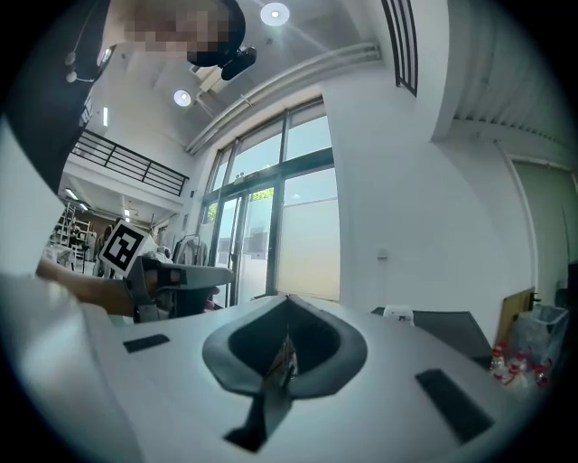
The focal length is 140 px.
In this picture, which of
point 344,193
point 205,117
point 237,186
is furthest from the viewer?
point 205,117

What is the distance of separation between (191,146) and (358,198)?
5368mm

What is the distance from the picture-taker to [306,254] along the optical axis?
5.545 ft

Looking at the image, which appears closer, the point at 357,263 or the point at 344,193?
the point at 357,263

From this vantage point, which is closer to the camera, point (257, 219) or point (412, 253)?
point (412, 253)

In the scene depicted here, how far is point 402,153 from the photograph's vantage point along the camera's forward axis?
1066mm

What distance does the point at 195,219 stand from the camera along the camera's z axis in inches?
127.12

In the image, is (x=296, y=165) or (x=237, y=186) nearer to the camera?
(x=296, y=165)

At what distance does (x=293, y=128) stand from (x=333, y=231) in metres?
2.282

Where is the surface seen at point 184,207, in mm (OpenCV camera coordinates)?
(-3084, -652, 3428)

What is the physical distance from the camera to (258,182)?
2359 mm

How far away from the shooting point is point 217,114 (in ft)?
9.784

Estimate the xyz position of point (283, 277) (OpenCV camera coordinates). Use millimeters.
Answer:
(-80, 647, 1790)

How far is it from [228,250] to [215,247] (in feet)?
1.685

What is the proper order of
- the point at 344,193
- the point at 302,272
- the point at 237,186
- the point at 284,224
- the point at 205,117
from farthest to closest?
1. the point at 205,117
2. the point at 237,186
3. the point at 284,224
4. the point at 302,272
5. the point at 344,193

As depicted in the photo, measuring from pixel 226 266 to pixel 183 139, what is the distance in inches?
178.59

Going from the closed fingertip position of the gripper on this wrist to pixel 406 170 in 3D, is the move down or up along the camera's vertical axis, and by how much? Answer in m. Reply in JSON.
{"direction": "up", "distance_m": 0.632}

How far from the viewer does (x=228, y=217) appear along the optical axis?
2.673m

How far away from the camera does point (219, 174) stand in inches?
136.31

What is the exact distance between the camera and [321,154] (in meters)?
1.822

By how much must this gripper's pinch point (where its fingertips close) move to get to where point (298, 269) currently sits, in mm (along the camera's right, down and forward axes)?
(128, 464, 1593)

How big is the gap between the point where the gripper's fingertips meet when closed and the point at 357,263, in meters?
1.201

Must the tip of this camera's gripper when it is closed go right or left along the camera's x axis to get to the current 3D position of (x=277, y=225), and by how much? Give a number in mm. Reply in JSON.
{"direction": "left", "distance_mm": 158}

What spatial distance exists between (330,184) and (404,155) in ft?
3.134

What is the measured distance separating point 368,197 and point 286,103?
303.6cm

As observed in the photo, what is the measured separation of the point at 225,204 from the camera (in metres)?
2.869

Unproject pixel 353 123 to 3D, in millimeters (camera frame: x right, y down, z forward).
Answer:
(852, -1401, 1429)
